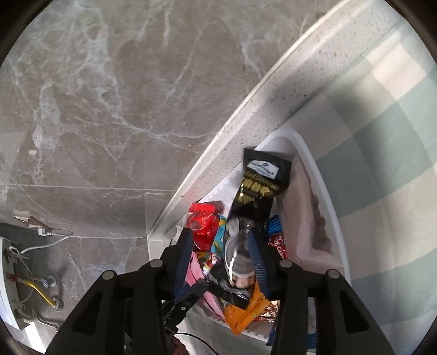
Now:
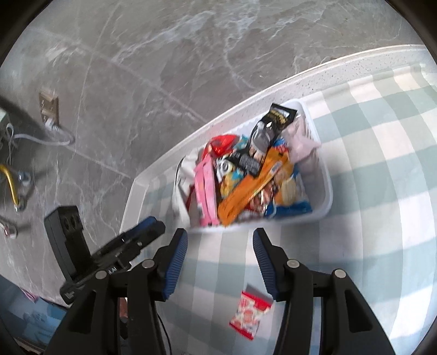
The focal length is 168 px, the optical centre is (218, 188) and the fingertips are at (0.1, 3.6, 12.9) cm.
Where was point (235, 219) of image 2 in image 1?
[245, 329]
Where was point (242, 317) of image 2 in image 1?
out of view
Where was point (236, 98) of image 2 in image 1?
[188, 158]
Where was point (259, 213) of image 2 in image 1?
[268, 320]
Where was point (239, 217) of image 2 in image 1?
[248, 328]
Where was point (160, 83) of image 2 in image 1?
[93, 184]
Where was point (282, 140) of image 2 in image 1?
[275, 223]
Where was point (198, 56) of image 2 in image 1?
[95, 143]
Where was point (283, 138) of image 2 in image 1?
[277, 217]
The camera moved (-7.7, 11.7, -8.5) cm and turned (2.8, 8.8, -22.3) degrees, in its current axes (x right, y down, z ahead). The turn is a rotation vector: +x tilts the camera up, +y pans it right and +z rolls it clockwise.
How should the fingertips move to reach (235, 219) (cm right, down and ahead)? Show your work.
Same point in image 1: (245, 329)
Lens distortion: too large to triangulate
Depth: about 22.2 cm
Right of the camera = (x - centre x) * depth / focal length = (235 - 218) * 22.2 / 168 = 2.2 cm
Down from the camera = (y - centre y) * depth / focal length = (219 - 188) * 22.2 / 168 = 4.1 cm
Offset = (right, down, depth) - fingertips = (2.2, 4.1, 22.2) - (0.1, 3.6, 12.9) = (2.1, 0.5, 9.3) cm
Would closing now pinch that exact spot? no
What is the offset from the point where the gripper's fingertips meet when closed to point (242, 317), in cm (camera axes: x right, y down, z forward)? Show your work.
Same point in image 1: out of view, so can't triangulate
Depth: about 15.9 cm
Right of the camera: about 2.9 cm
Down from the camera: about 15.8 cm
Offset = (right, down, depth) - fingertips = (2.9, 15.8, 15.9) - (0.1, 3.6, 12.9) = (2.8, 12.2, 3.0) cm
Would closing now pinch that exact spot? no
